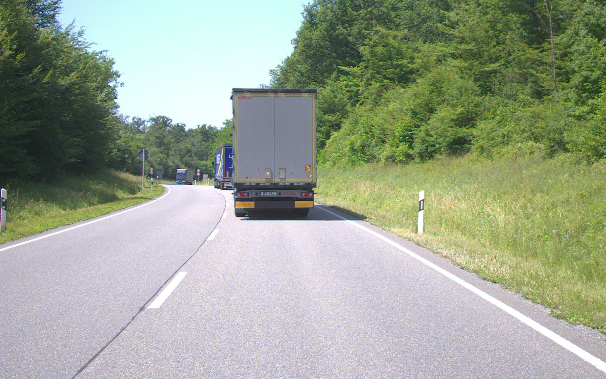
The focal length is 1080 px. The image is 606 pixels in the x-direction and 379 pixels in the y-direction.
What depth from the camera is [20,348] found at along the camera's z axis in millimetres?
9132

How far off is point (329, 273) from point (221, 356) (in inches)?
282

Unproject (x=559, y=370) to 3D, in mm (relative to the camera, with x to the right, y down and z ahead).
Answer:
(1992, 1410, 8328)

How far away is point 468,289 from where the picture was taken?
14.0 metres

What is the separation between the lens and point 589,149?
1441 inches

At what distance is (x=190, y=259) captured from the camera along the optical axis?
59.9 feet

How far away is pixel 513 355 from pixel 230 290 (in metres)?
5.48

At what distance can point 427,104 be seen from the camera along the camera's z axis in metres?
67.2

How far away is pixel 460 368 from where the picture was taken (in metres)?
8.33

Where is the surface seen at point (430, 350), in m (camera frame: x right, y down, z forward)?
(1.11, 1.40, 9.25)

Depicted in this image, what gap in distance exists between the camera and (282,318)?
11225 mm

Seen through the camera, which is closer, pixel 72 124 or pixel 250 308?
pixel 250 308

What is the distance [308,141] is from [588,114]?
12347mm

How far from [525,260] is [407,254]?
212 centimetres

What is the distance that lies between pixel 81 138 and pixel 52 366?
54651 millimetres

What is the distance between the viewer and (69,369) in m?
8.25

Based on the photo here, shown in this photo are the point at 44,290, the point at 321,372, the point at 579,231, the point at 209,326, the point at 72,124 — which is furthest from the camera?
the point at 72,124

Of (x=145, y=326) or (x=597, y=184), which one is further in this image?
(x=597, y=184)

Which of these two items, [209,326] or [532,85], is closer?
[209,326]

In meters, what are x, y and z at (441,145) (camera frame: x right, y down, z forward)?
(8.30, -2.37, 64.03)

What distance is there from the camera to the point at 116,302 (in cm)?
1237

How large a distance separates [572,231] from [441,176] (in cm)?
3057

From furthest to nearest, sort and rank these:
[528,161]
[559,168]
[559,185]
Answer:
1. [528,161]
2. [559,168]
3. [559,185]
